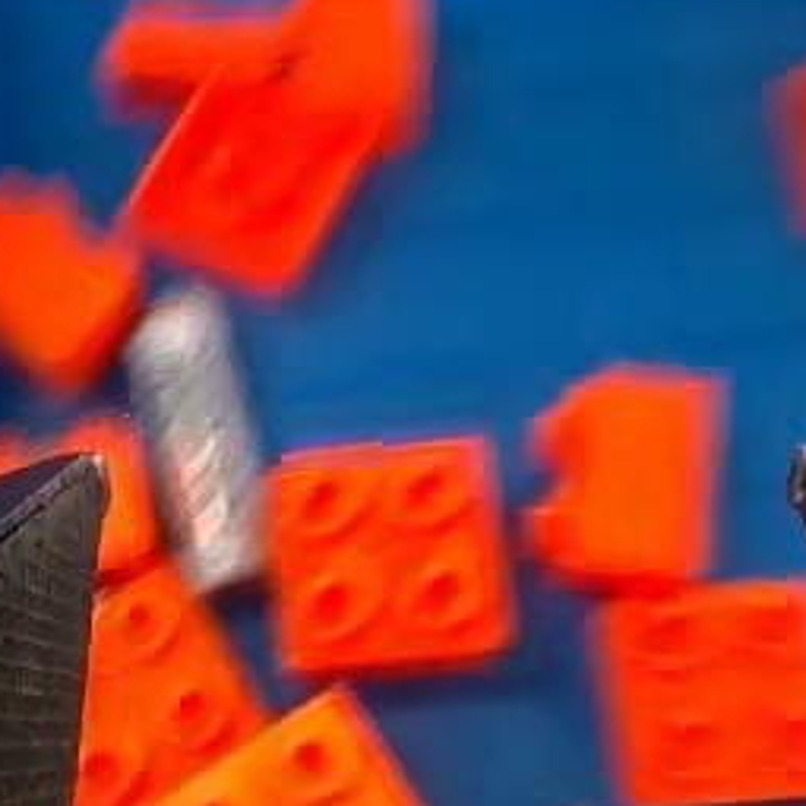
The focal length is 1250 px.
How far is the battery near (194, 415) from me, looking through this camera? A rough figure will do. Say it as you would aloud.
Nineteen centimetres.
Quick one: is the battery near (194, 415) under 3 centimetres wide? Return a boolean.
True
